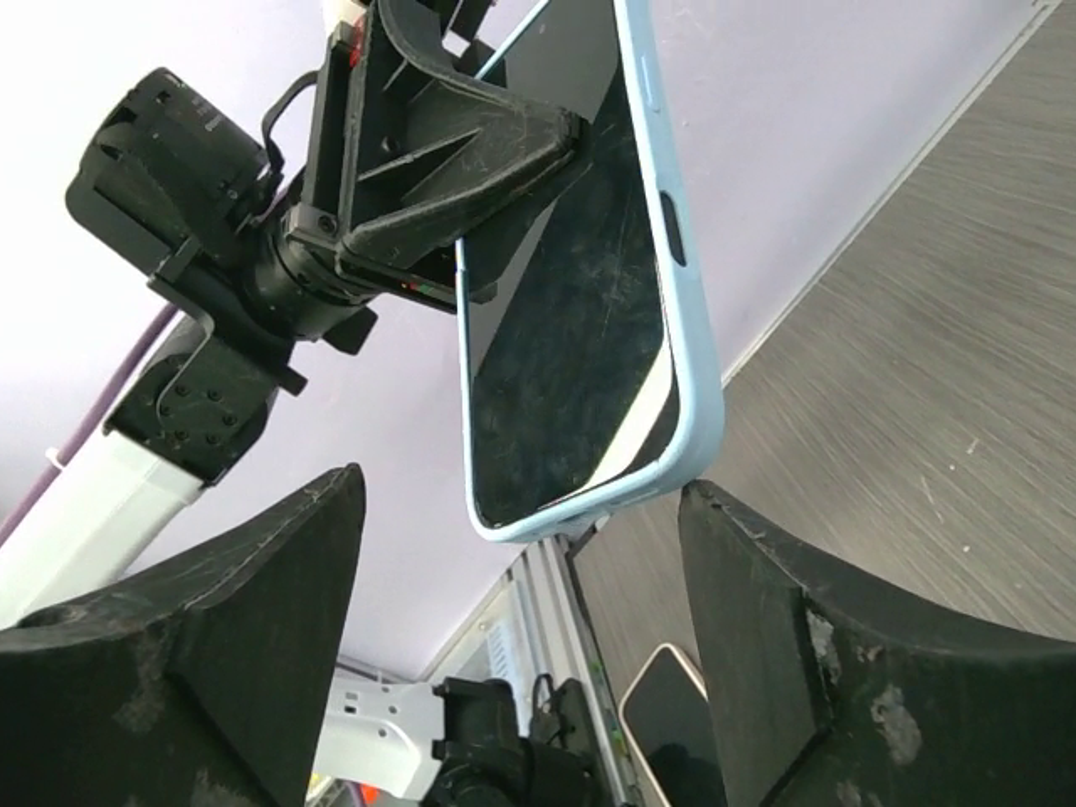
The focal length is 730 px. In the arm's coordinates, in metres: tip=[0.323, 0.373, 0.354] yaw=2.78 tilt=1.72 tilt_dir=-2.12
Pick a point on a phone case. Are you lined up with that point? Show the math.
Phone case: at (565, 520)
Where the gripper would land if lowered straight down: (563, 515)
Gap right in the image ≈ -0.002 m
Gap up in the image ≈ 0.003 m
Image right, in the arm's axes = (cos(yaw), sin(yaw)) = (cos(2.78), sin(2.78)) = (-0.935, 0.354)
Image up, in the arm's axes = (-sin(yaw), cos(yaw)) = (-0.354, -0.935)
Move = gap right × image right + gap up × image up = -0.002 × (-0.935, 0.354) + 0.003 × (-0.354, -0.935) = (0.001, -0.004) m
New position = tip + move = (0.323, 0.373) + (0.001, -0.004) = (0.324, 0.369) m
Distance to move = √(0.001² + (-0.004)²) = 0.004 m
Lined up (within 0.02 m)? 0.004 < 0.02, so yes
